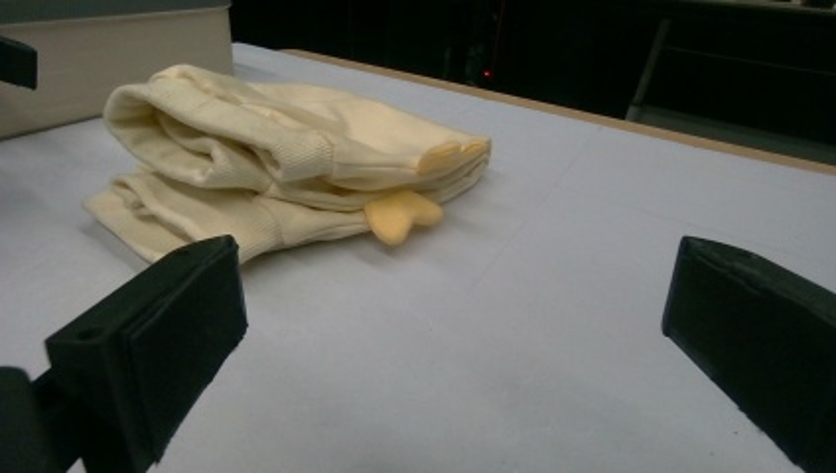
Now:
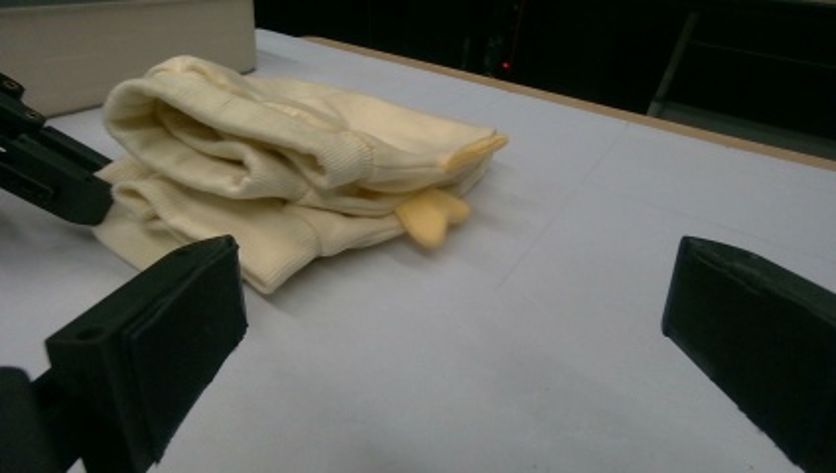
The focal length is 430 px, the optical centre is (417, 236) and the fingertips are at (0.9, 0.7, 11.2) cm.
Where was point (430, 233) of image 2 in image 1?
[391, 230]
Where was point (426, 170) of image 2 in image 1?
[393, 170]
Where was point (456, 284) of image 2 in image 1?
[426, 284]
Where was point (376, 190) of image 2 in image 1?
[343, 187]
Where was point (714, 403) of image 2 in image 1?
[696, 399]
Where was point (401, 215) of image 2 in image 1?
[367, 212]
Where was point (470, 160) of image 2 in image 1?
[440, 165]
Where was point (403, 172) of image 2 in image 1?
[366, 170]
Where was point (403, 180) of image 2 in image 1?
[368, 178]
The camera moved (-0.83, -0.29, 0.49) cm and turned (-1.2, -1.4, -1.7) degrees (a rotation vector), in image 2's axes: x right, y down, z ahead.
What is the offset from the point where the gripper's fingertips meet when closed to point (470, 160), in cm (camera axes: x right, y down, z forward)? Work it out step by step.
Same point in image 1: (440, 165)
Lens distortion: small
Without the rotation = (440, 165) rotated by (1.2, 1.4, 1.7) degrees = (453, 156)
Parallax in x = 453 - 470 = -17 px
Pixels from centre = 453 - 417 = 36 px
Depth = (focal length * move right - pixels from centre * move ahead) / parallax = (430 * (-0.83) - 36 * 0.49) / (-17) = (-356.9 - 17.64) / (-17) = -374.54 / (-17) = 22.0 cm
Right of the camera = (x - centre x) * depth / focal length = (470 - 417) * 22.0 / 430 = 2.7 cm
Down from the camera = (y - centre y) * depth / focal length = (160 - 236) * 22.0 / 430 = -3.9 cm
Offset = (right, down, depth) - fingertips = (2.7, -3.9, 22.0) - (0.9, 0.7, 11.2) = (1.8, -4.6, 10.8) cm
Between the fingers? no
